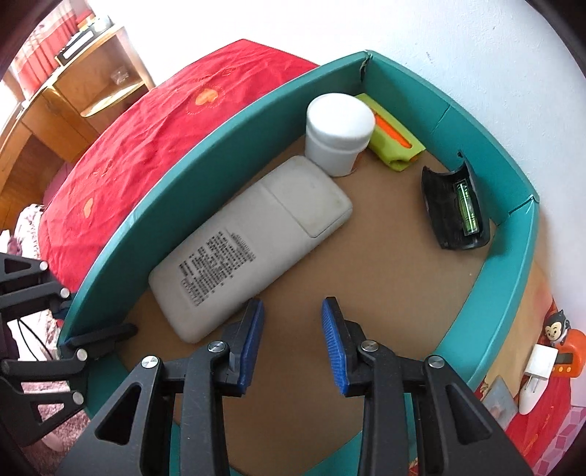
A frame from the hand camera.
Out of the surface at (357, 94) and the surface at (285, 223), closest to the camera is the surface at (285, 223).
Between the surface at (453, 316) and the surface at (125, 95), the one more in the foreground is the surface at (453, 316).
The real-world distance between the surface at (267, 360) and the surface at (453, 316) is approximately 4.9 inches.
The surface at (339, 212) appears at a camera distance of 5.0 inches.
